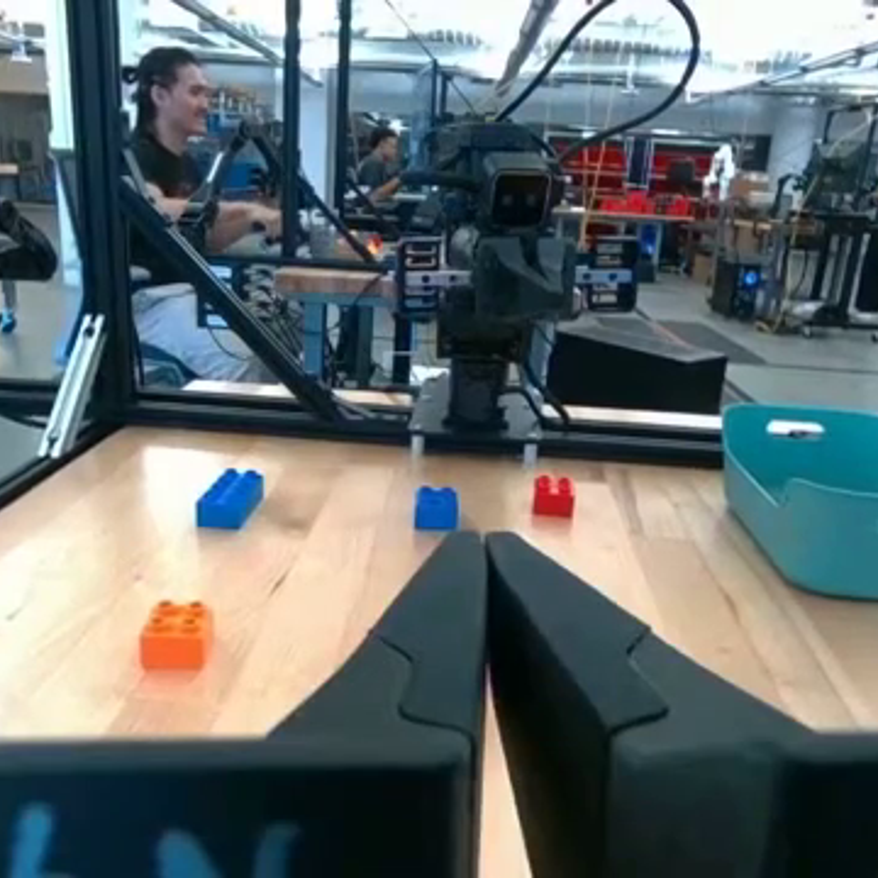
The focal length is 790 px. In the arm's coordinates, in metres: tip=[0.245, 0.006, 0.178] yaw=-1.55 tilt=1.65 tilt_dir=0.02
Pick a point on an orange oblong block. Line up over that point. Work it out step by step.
Orange oblong block: pixel (174, 635)
Spot straight below the gripper: below the image
Error right in the image ≈ -0.127 m
Error up in the image ≈ 0.267 m
Image right, in the arm's axes = (cos(yaw), sin(yaw)) = (cos(-1.55), sin(-1.55)) = (0.021, -1.000)
Image up, in the arm's axes = (-sin(yaw), cos(yaw)) = (1.000, 0.021)
Move = error right × image right + error up × image up = -0.127 × (0.021, -1.000) + 0.267 × (1.000, 0.021) = (0.264, 0.133) m
Goal = tip + move = (0.245, 0.006) + (0.264, 0.133) = (0.509, 0.139) m
Distance to move = √(0.264² + 0.133²) = 0.296 m
Lined up before moving (within 0.02 m)? 0.296 ≥ 0.02, so no
